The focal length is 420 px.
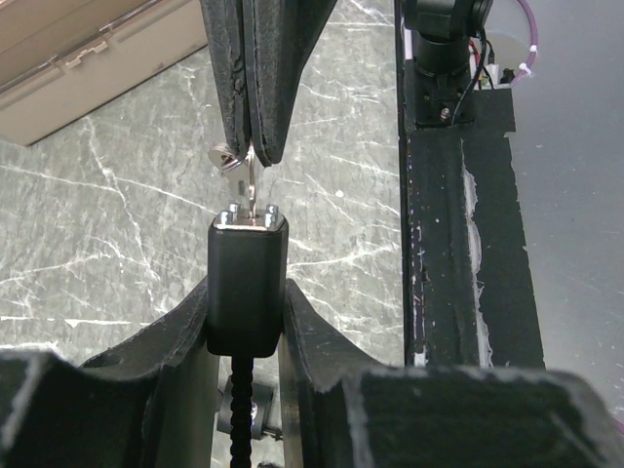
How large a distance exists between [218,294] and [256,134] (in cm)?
3.9

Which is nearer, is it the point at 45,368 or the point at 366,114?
the point at 45,368

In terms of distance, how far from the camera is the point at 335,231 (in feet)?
1.69

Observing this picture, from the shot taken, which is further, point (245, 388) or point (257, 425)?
point (257, 425)

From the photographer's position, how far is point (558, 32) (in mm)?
568

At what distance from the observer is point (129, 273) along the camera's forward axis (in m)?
0.54

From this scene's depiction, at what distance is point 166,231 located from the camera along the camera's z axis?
55.7 cm

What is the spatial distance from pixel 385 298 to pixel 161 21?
1.684 feet

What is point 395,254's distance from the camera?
48.9cm

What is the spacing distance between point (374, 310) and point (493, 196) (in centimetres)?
18.6

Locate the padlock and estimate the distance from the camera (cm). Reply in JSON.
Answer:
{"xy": [247, 288], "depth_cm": 9.7}

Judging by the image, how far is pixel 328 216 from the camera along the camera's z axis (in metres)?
0.52

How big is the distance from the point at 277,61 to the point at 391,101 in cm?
51.5

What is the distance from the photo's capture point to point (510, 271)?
1.498 feet

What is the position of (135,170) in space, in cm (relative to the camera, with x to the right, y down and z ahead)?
(-26.7, -9.6, 61.2)

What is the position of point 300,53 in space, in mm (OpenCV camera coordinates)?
(-3, -46, 108)

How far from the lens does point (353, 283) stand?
48.4cm

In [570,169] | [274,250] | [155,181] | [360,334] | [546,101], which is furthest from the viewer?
[155,181]

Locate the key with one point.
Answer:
[251, 187]
